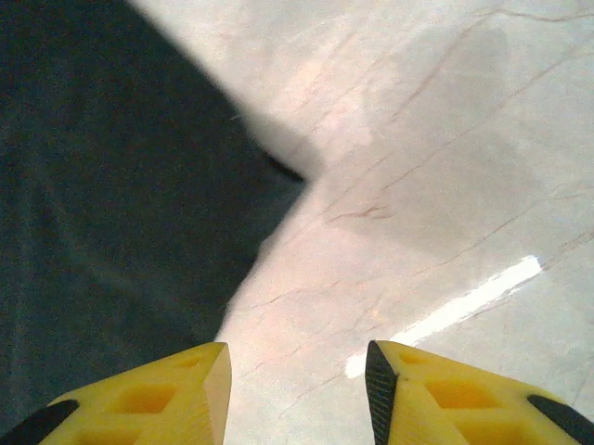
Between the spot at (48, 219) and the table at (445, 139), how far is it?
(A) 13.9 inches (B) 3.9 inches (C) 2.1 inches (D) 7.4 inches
(D) 7.4 inches
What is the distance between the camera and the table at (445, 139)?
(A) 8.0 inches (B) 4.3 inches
(B) 4.3 inches
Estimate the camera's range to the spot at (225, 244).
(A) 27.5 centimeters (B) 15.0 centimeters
(B) 15.0 centimeters
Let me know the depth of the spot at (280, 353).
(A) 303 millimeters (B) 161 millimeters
(B) 161 millimeters
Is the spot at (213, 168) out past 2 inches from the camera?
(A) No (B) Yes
(B) Yes
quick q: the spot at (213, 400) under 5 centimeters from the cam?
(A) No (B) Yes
(A) No
